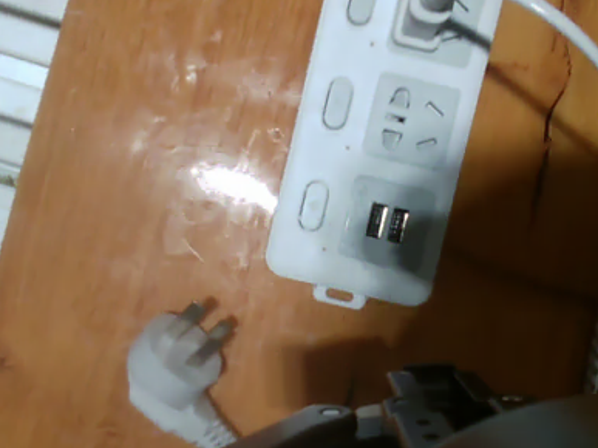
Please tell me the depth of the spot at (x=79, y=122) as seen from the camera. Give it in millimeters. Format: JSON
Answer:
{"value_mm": 312}
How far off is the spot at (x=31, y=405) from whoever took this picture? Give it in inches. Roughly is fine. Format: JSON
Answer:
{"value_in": 12}
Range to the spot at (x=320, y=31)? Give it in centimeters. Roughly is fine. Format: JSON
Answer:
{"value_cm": 28}
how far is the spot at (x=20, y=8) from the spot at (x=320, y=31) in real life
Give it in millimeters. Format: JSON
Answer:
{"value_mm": 138}
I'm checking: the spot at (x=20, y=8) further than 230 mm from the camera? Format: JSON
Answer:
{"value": true}
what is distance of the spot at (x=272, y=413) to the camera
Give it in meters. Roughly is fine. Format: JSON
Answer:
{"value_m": 0.31}
